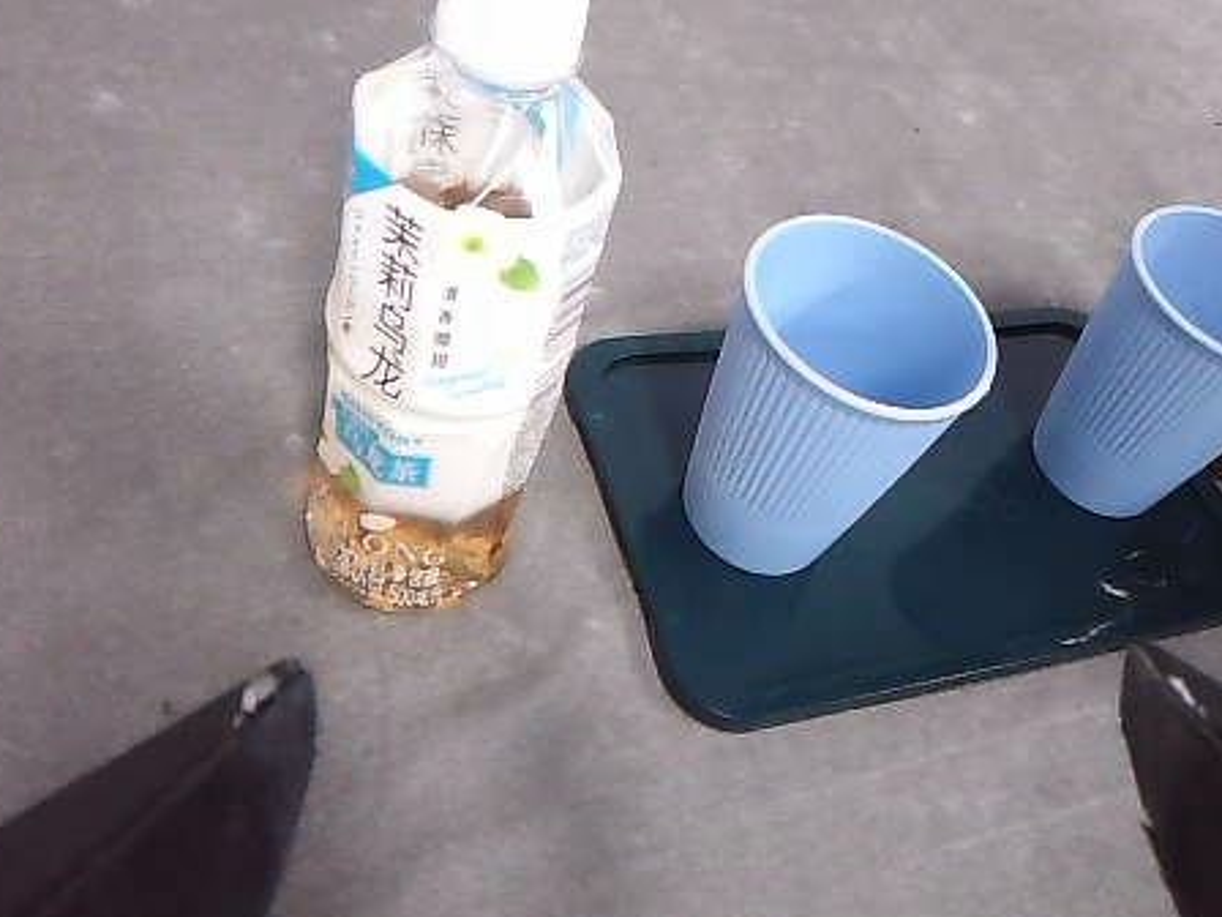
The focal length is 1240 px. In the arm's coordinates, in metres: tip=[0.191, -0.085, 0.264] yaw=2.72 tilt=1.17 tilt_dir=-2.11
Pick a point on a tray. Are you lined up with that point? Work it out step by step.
Tray: pixel (920, 609)
Where the gripper would land, going straight down: below the picture
Offset right in the picture ~ 0.133 m
Offset up in the picture ~ 0.194 m
Picture right, in the arm's axes = (cos(yaw), sin(yaw)) = (cos(2.72), sin(2.72)) = (-0.912, 0.409)
Picture up, in the arm's axes = (-sin(yaw), cos(yaw)) = (-0.409, -0.912)
Move = offset right * picture right + offset up * picture up = 0.133 * (-0.912, 0.409) + 0.194 * (-0.409, -0.912) = (-0.201, -0.123) m
Target = tip + move = (0.191, -0.085) + (-0.201, -0.123) = (-0.010, -0.208) m
Distance to move = sqrt((-0.201)**2 + (-0.123)**2) = 0.236 m
Lined up (within 0.02 m)? 0.236 >= 0.02, so no
